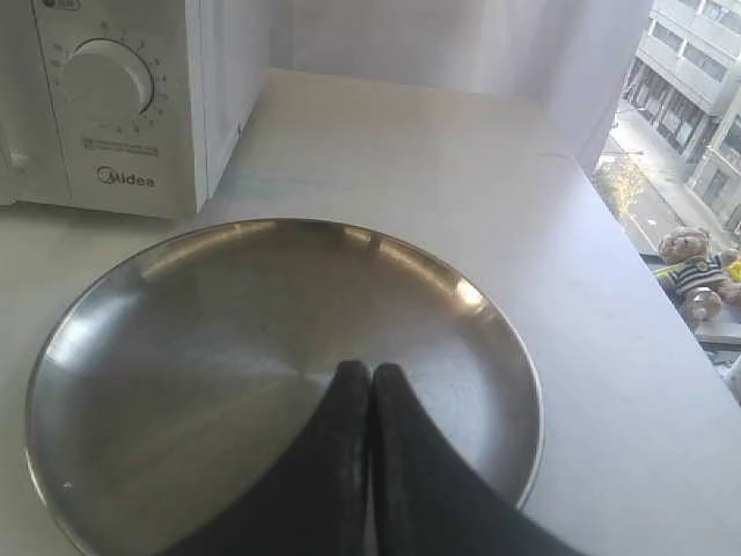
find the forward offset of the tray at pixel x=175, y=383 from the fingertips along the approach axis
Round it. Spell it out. Sixteen centimetres.
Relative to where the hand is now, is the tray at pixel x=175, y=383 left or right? Left.
